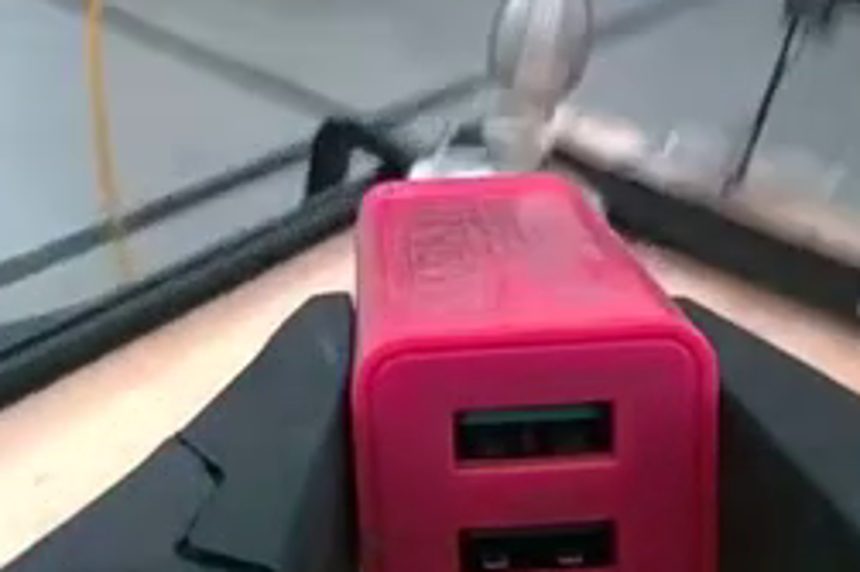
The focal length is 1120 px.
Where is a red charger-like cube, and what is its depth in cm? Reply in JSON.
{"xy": [529, 457], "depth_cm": 8.3}
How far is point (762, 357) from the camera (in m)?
0.089
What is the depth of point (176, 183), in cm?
249.3
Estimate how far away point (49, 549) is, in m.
0.063
